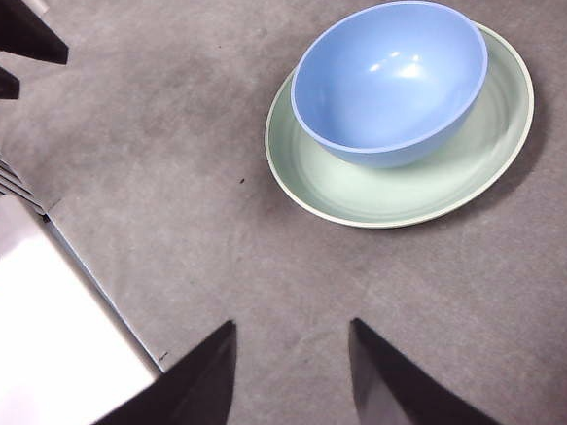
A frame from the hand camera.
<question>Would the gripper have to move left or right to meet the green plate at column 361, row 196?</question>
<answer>Right, judging by the image.</answer>
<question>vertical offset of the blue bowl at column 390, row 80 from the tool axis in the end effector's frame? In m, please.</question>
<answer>Go 0.056 meters up.</answer>
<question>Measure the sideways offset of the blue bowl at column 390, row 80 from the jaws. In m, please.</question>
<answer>Estimate: 0.081 meters right.</answer>
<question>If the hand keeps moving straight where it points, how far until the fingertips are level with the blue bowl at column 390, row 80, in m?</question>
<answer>Approximately 0.273 meters.</answer>
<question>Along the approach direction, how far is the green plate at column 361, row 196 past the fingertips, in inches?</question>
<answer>Looks like 8.5 inches.</answer>
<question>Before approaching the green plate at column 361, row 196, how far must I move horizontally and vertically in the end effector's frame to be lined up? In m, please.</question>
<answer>It's 0.054 meters right and 0.026 meters down.</answer>
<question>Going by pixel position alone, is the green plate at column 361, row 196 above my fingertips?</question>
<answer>Yes.</answer>
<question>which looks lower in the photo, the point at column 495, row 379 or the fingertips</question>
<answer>The point at column 495, row 379 is lower in the photo.</answer>
